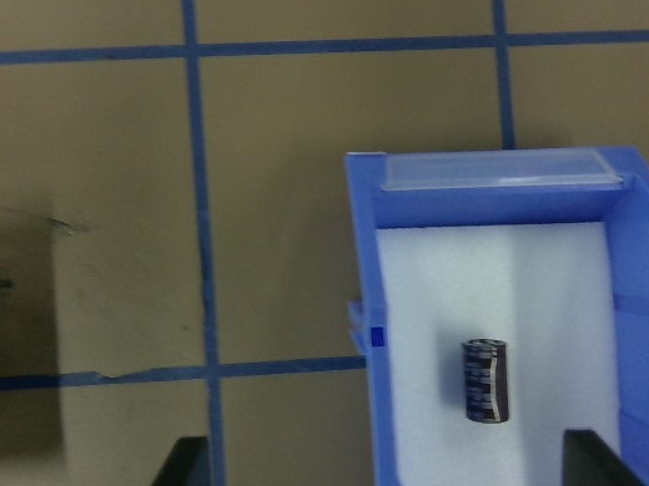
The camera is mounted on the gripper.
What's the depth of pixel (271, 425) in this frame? 432 mm
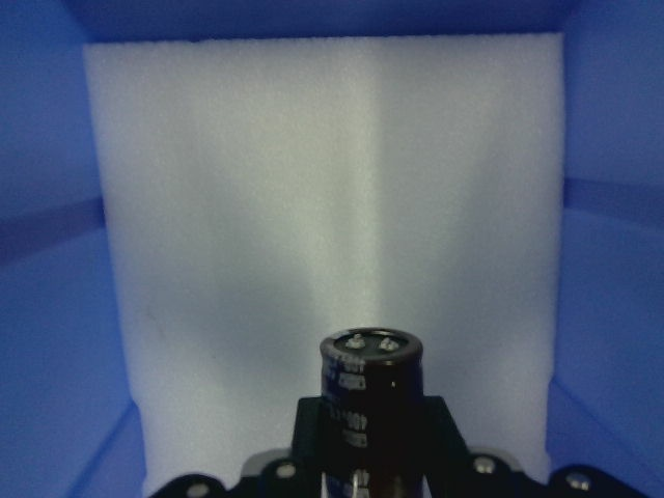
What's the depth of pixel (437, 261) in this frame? 208 mm
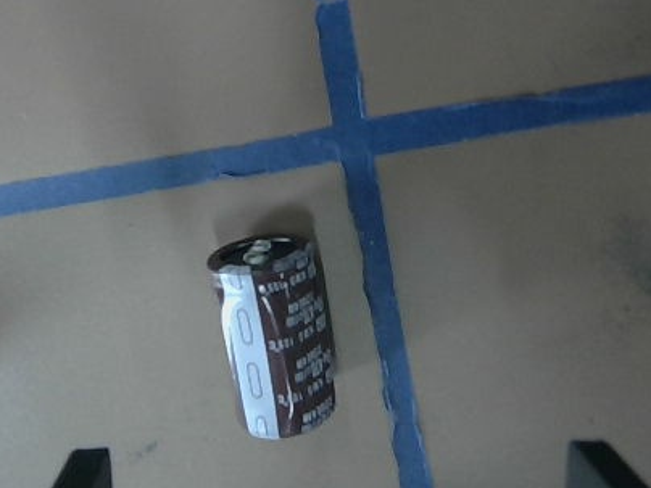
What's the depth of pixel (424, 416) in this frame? 239 mm
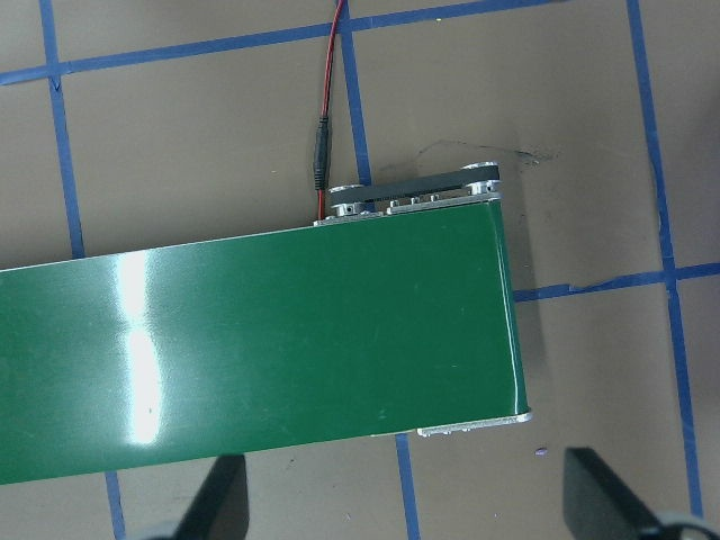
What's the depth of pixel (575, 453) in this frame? 140 mm
